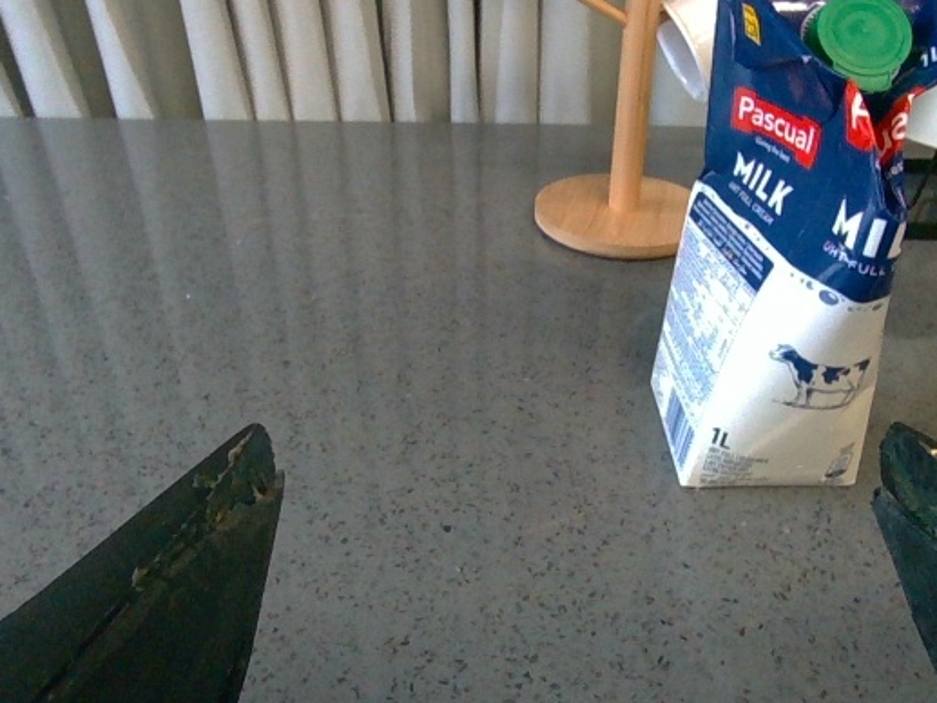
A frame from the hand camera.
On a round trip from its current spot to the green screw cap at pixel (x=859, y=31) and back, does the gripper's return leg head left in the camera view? Yes
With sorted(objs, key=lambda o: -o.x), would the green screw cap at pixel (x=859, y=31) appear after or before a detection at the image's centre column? Before
